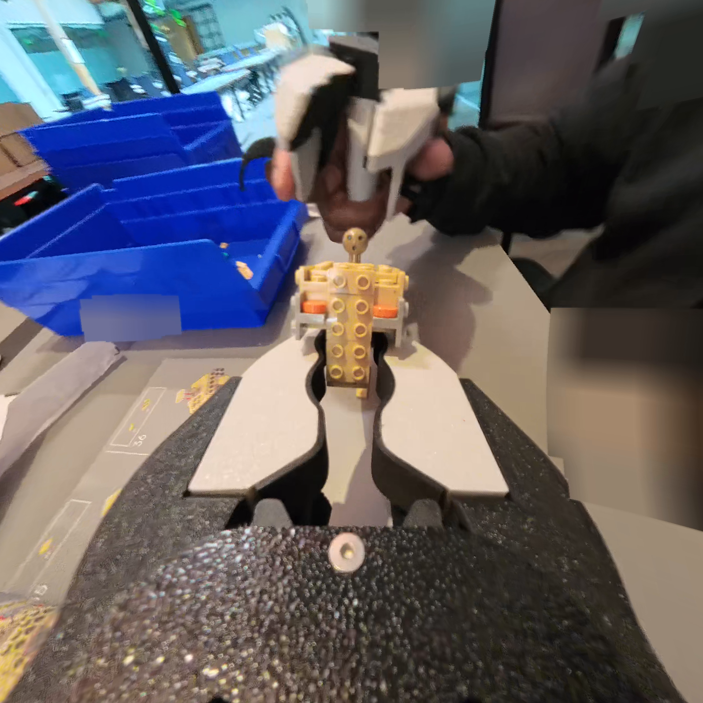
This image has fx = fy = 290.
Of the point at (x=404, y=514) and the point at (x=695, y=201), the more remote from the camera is the point at (x=695, y=201).
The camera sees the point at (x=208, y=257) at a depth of 232 mm.
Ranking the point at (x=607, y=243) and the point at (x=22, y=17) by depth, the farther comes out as the point at (x=22, y=17).
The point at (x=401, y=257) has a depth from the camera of 349 mm.
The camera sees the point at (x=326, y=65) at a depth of 153 mm.
